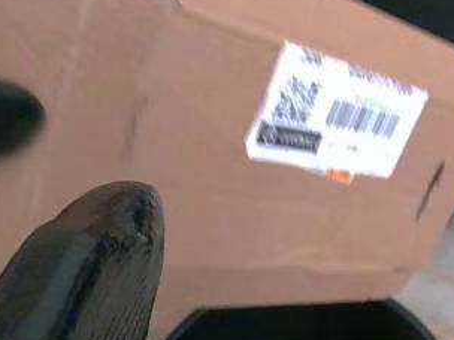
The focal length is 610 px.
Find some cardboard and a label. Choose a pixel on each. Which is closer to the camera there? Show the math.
Cardboard: pixel (147, 54), depth ≈ 19.2 cm
Label: pixel (333, 117), depth ≈ 25.9 cm
Compare the depths: 19.2 < 25.9
Answer: cardboard
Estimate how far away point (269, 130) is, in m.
0.239
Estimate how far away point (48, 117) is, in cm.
18.4
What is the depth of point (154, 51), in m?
0.193
